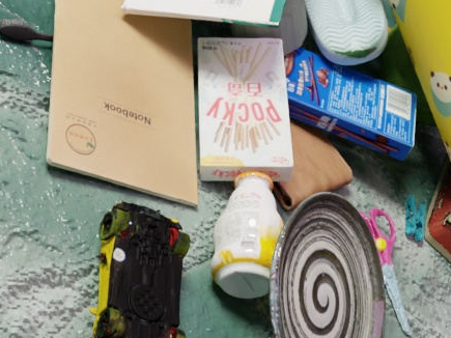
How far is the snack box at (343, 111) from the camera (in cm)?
98.5
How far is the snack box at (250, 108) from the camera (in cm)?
90.1
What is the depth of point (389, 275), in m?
0.939
